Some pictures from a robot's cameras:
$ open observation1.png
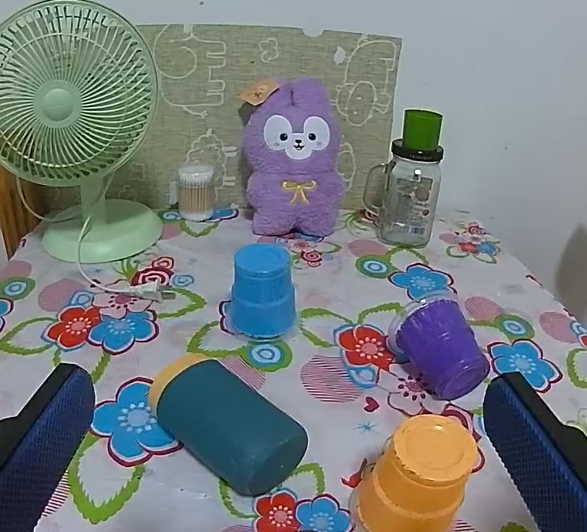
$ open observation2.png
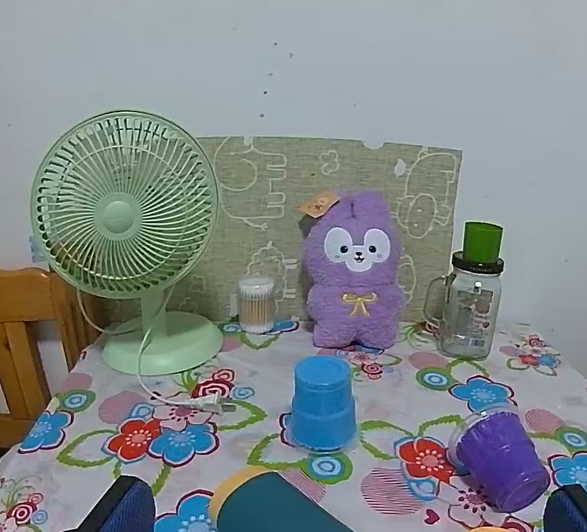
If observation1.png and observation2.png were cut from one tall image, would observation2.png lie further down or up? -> Up
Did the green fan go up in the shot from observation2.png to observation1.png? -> Yes
